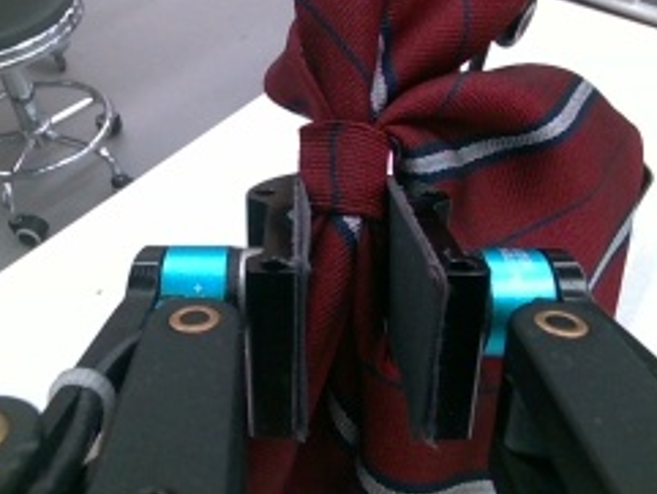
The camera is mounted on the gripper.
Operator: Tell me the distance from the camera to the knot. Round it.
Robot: Close to 0.10m.
